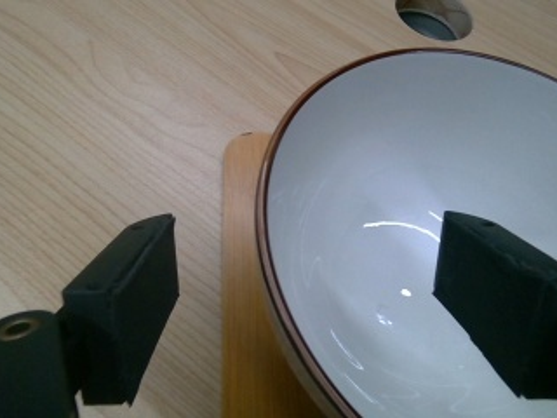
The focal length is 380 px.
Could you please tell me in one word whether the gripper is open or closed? Open
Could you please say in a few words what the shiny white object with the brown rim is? A white bowl
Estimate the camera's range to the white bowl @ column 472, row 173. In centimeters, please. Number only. 14
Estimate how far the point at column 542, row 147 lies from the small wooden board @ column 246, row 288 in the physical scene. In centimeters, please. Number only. 11
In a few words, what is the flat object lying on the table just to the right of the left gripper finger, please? A wooden board
